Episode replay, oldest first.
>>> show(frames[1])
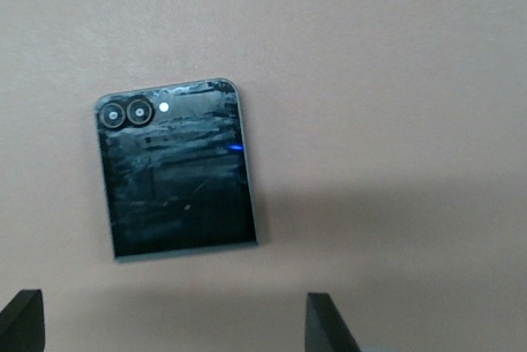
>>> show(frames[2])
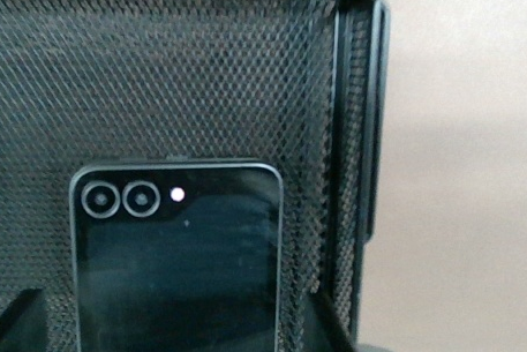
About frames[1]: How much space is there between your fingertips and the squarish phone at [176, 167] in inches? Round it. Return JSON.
{"answer_in": 3}
